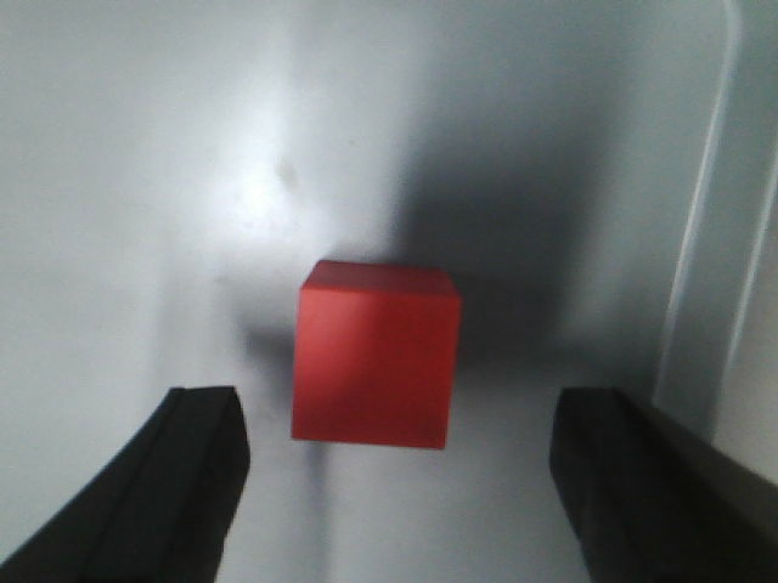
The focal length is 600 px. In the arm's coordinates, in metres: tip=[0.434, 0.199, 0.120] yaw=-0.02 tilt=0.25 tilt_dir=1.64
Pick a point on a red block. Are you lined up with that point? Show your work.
Red block: at (377, 324)
Spot straight below the gripper: (392, 405)
Gap right in the picture: about -0.003 m
Gap up in the picture: about 0.018 m
Picture right, in the arm's axes = (cos(yaw), sin(yaw)) = (cos(-0.02), sin(-0.02)) = (1.000, -0.020)
Picture up, in the arm's axes = (-sin(yaw), cos(yaw)) = (0.020, 1.000)
Move = gap right * picture right + gap up * picture up = -0.003 * (1.000, -0.020) + 0.018 * (0.020, 1.000) = (-0.003, 0.018) m
New position = tip + move = (0.434, 0.199) + (-0.003, 0.018) = (0.431, 0.217) m
Length of the move = sqrt((-0.003)^2 + 0.018^2) = 0.018 m
Lined up (within 0.02 m)? 0.018 < 0.02, so yes
